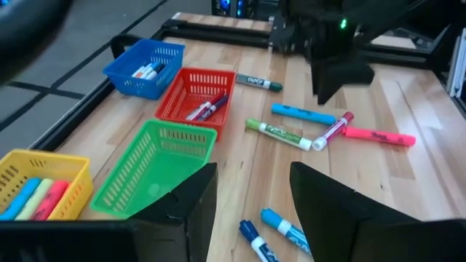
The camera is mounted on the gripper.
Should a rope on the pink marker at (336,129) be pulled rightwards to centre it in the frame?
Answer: no
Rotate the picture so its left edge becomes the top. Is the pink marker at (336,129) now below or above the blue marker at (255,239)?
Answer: below
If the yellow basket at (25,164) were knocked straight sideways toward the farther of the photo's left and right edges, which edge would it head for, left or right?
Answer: right
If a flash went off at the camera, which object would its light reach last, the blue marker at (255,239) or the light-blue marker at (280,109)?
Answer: the light-blue marker
